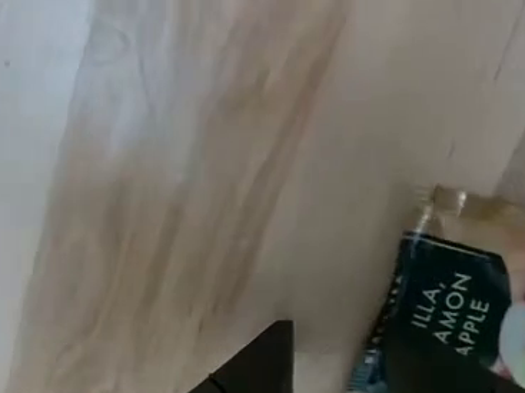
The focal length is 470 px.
Query: Quick one: is the tea sachet at pixel 511,336 leftward of the tool tip? (yes/no)
Result: No
